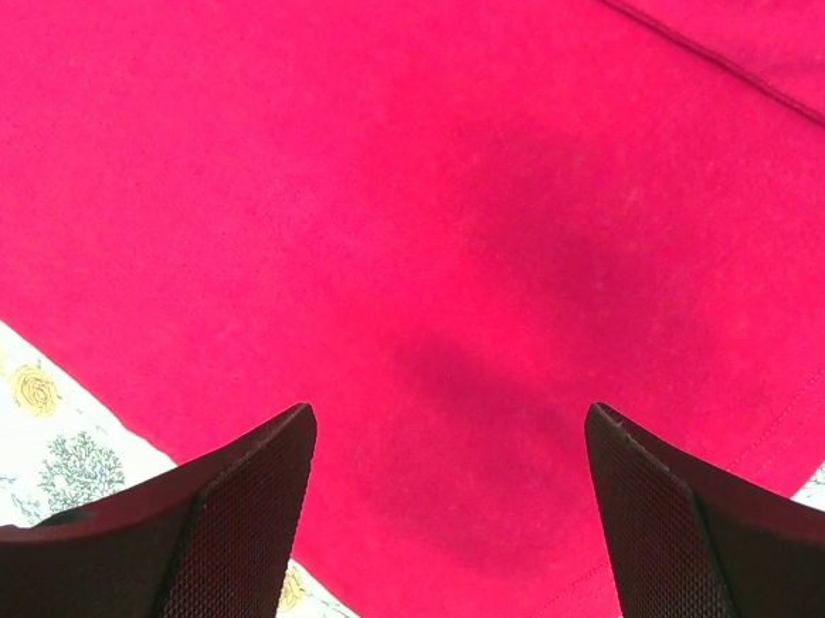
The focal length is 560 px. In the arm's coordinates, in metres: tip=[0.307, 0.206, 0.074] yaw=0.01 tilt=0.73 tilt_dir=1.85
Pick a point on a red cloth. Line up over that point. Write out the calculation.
Red cloth: at (451, 223)
Where the gripper would land: (488, 367)
Offset right in the picture: about -0.013 m
Offset up in the picture: about 0.053 m
Picture right, in the arm's axes = (cos(yaw), sin(yaw)) = (cos(0.01), sin(0.01)) = (1.000, 0.010)
Picture up, in the arm's axes = (-sin(yaw), cos(yaw)) = (-0.010, 1.000)
Move = offset right * picture right + offset up * picture up = -0.013 * (1.000, 0.010) + 0.053 * (-0.010, 1.000) = (-0.014, 0.053) m
Goal = tip + move = (0.307, 0.206) + (-0.014, 0.053) = (0.293, 0.259) m
Distance to move = sqrt((-0.014)^2 + 0.053^2) = 0.055 m
Lined up to begin with (within 0.02 m)? 0.055 >= 0.02, so no
